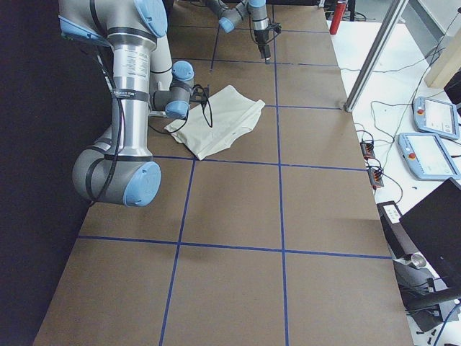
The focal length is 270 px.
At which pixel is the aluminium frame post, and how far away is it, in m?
(389, 22), 1.046 m
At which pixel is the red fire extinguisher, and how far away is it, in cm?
(338, 11), 195.8 cm
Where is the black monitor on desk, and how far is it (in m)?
(433, 224), 0.868 m
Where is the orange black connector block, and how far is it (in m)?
(367, 148), 1.374 m
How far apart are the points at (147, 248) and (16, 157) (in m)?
0.51
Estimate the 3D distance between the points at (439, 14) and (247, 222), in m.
4.14
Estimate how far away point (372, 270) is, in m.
0.96
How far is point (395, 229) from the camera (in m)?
1.09
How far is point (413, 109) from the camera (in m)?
1.58
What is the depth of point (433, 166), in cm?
132.4
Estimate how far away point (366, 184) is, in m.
1.17
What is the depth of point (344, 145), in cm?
129.9
